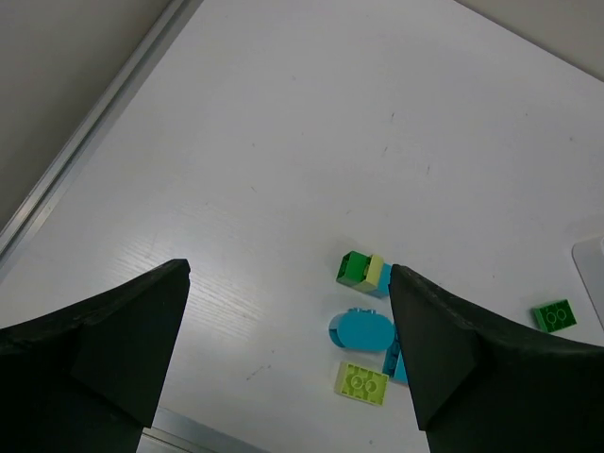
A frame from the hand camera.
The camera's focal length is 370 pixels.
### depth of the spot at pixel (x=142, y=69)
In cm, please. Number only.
44.8

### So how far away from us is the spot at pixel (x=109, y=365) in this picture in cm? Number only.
9.0

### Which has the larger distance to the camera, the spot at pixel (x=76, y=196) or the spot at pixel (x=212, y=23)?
spot at pixel (x=212, y=23)

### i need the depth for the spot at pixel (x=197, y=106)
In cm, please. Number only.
44.5

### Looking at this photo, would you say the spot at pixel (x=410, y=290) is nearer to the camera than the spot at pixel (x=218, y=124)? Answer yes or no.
yes

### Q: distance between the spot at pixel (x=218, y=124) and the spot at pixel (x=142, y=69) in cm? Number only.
11.6

